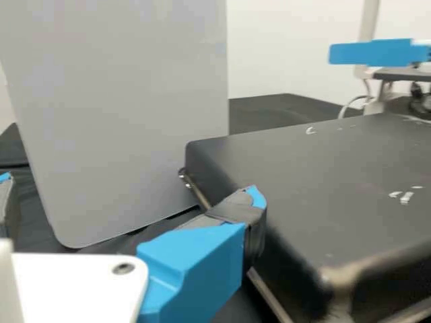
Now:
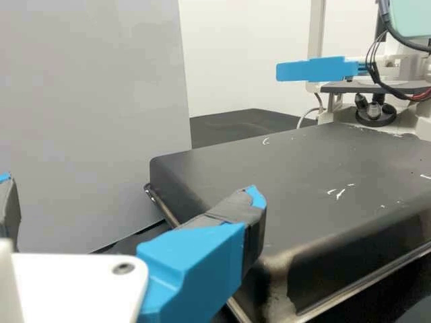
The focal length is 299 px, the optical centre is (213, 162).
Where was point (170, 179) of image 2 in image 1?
[207, 166]
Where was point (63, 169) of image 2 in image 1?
[99, 149]
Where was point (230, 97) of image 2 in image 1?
[263, 81]
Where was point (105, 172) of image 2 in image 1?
[140, 154]
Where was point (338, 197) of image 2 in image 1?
[404, 201]
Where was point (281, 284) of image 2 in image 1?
[343, 301]
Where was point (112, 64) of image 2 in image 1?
[153, 40]
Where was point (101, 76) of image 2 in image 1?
[141, 52]
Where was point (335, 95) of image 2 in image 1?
[386, 83]
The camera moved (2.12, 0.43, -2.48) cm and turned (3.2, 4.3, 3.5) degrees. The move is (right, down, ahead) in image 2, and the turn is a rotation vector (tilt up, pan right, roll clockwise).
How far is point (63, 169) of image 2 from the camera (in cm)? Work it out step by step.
In image 1: (99, 149)
Lens distortion: small
With the camera's turn undone = (99, 149) rotated by (-3.2, -4.3, -3.5) degrees = (72, 173)
Shift in x = 72 − 63 = 9 px, too small to triangulate
Estimated depth ≈ 37.1 cm
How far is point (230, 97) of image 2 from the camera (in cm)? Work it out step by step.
In image 1: (263, 81)
Lens distortion: small
With the camera's turn undone = (263, 81) rotated by (-3.2, -4.3, -3.5) degrees = (235, 97)
Shift in x = 235 − 230 = 5 px, too small to triangulate
Estimated depth ≈ 143.4 cm
